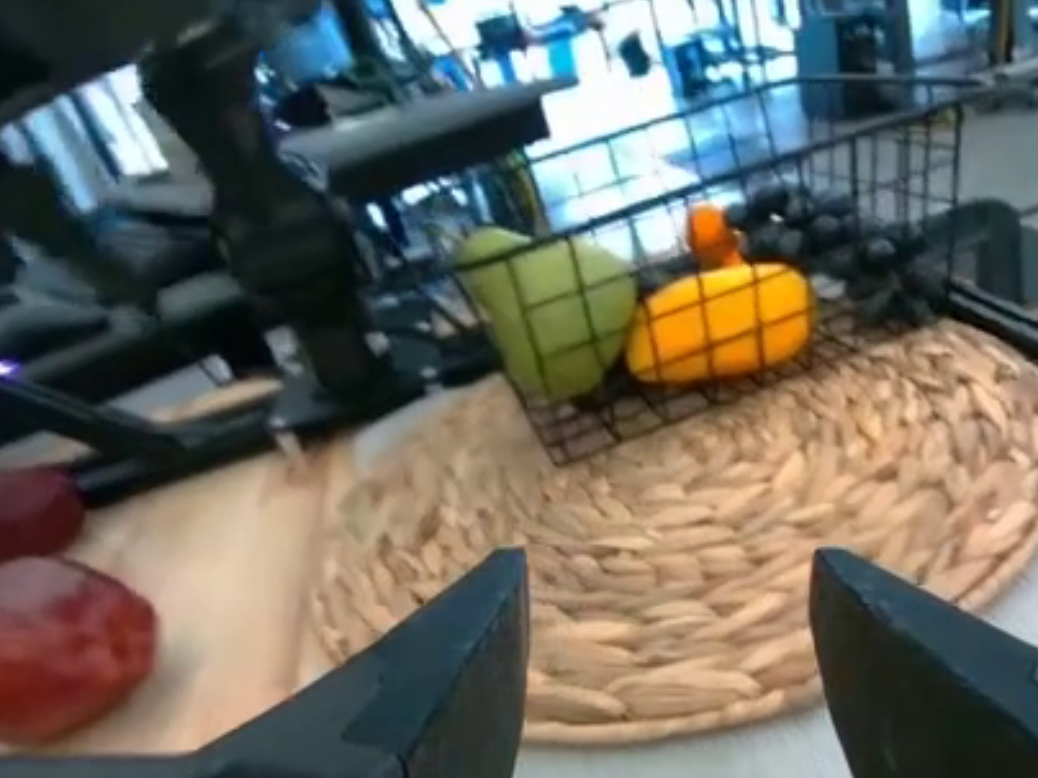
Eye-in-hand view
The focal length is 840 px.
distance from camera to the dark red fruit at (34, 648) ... 33.0 cm
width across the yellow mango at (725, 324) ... 5.5 cm
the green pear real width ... 7.1 cm
